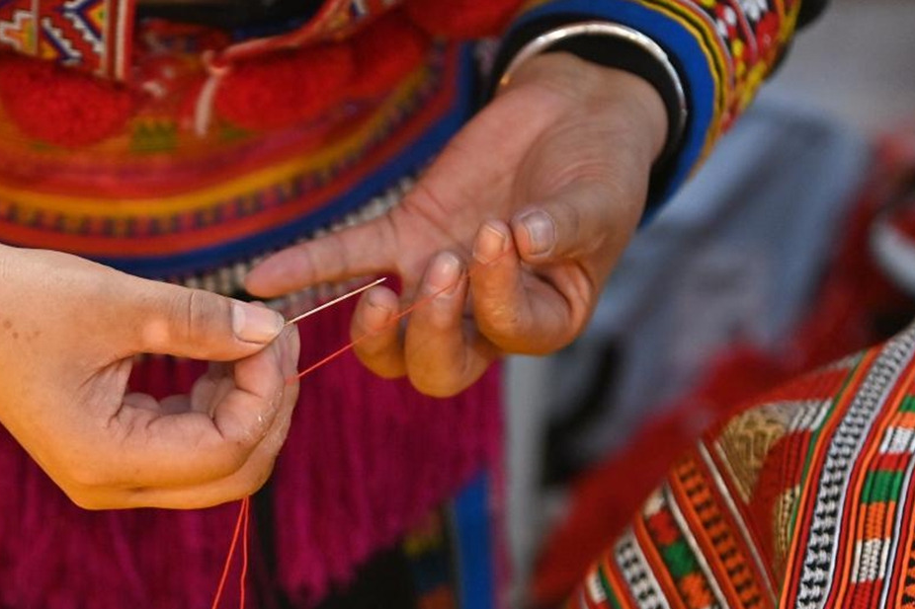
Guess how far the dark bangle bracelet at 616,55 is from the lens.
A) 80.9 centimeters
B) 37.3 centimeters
A) 80.9 centimeters
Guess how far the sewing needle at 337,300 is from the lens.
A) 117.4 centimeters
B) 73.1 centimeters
B) 73.1 centimeters
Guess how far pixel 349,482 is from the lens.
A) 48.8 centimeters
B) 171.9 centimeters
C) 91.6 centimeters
C) 91.6 centimeters
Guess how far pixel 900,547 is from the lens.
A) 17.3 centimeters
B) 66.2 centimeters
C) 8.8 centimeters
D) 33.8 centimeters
B) 66.2 centimeters
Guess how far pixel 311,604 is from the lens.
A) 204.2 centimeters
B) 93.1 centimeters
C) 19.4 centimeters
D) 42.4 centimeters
B) 93.1 centimeters
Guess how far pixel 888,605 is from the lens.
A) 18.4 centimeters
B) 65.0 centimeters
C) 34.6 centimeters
B) 65.0 centimeters
